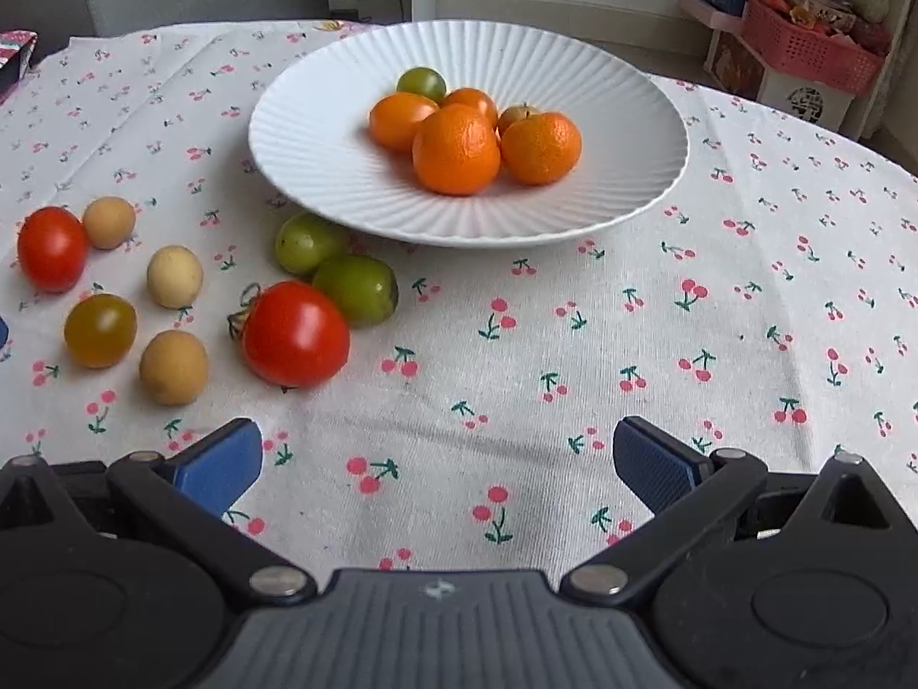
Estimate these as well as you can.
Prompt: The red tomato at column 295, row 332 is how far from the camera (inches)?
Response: 6.9 in

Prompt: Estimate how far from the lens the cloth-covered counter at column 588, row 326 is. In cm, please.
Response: 20.6 cm

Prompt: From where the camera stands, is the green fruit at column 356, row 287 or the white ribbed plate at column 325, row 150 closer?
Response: the green fruit

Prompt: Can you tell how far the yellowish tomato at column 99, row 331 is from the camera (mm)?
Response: 177 mm

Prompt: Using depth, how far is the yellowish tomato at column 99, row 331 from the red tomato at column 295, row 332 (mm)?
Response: 81 mm

